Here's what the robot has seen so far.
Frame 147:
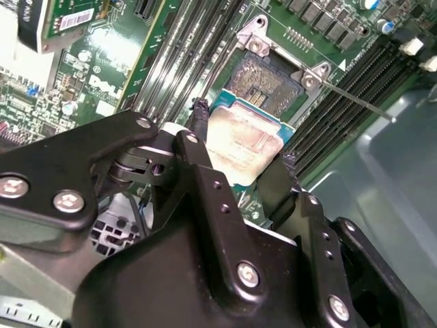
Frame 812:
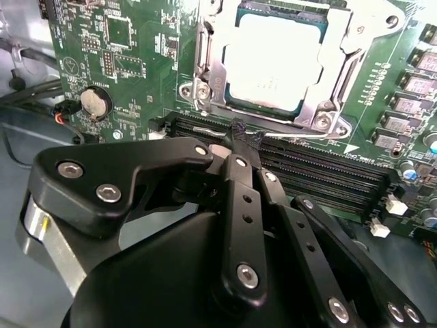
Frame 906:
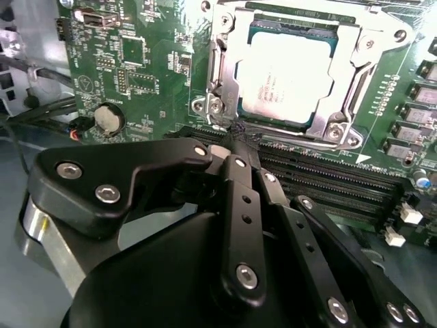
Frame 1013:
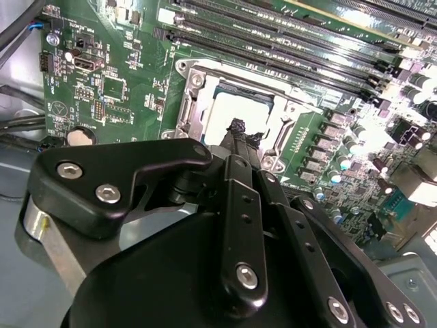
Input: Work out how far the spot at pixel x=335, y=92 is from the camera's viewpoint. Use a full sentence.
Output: The z-distance from the camera to the spot at pixel x=335, y=92 is 0.188m.
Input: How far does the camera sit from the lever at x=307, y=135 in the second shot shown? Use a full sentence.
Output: The range from the camera to the lever at x=307, y=135 in the second shot shown is 0.157m.
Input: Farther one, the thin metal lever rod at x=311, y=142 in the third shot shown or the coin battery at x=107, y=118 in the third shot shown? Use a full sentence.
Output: Comparing the coin battery at x=107, y=118 in the third shot shown and the thin metal lever rod at x=311, y=142 in the third shot shown, the more distant object is the coin battery.
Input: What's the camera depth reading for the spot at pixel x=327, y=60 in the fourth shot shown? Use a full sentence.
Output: The z-distance from the camera to the spot at pixel x=327, y=60 in the fourth shot shown is 0.176m.
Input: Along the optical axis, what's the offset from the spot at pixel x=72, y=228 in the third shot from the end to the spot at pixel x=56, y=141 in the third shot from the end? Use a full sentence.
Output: Subtracting the depth of the spot at pixel x=72, y=228 in the third shot from the end from that of the spot at pixel x=56, y=141 in the third shot from the end gives 0.147m.
